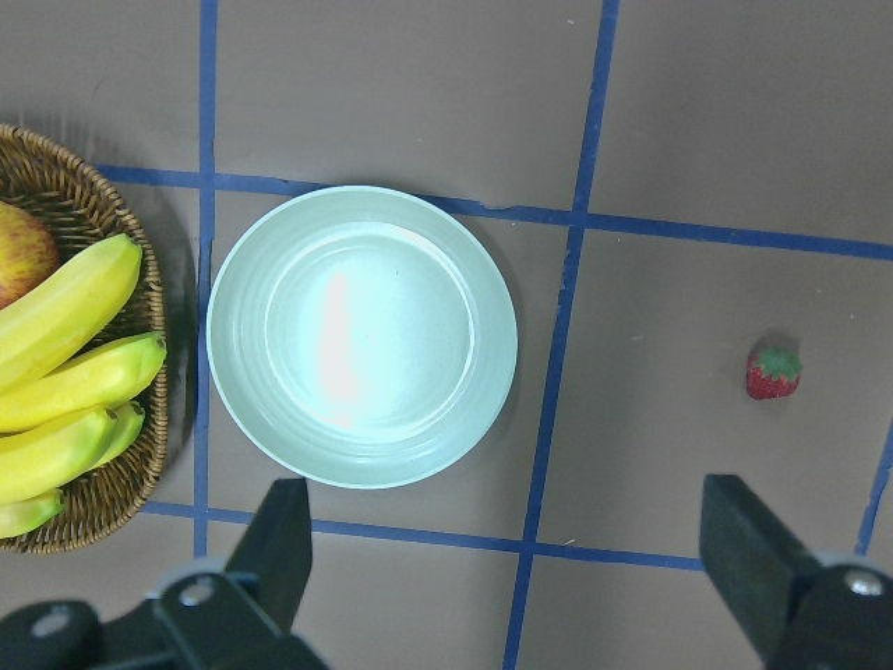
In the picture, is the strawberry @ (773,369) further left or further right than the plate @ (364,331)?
Right.
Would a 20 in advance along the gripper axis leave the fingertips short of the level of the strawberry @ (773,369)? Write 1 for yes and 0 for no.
0
